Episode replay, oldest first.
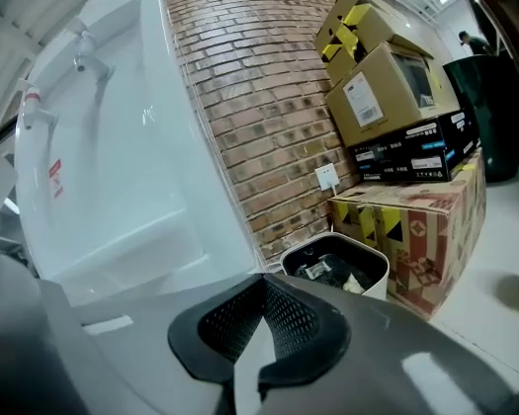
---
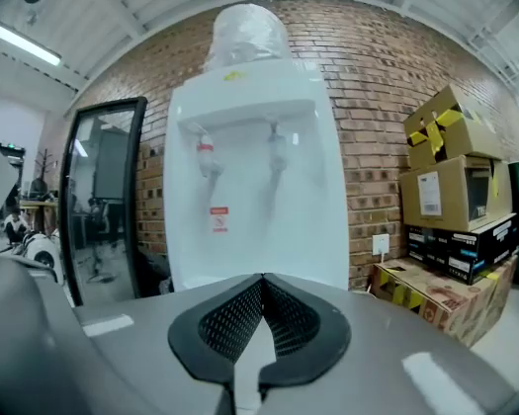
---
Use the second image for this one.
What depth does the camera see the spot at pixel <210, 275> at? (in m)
approximately 0.254 m
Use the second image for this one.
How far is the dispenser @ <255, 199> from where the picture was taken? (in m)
approximately 0.243 m
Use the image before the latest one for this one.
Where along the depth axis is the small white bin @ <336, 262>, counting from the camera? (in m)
approximately 0.395 m
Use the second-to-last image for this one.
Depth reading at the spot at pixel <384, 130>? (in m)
approximately 0.326 m
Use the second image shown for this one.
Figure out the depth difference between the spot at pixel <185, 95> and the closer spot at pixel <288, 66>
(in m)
approximately 0.033 m
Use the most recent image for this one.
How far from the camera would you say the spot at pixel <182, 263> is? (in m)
approximately 0.238 m
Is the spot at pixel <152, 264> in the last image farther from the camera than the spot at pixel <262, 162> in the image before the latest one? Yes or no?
yes
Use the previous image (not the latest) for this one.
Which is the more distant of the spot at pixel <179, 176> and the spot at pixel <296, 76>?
the spot at pixel <296, 76>
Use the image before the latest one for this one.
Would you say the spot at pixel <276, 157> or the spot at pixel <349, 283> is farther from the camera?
the spot at pixel <276, 157>
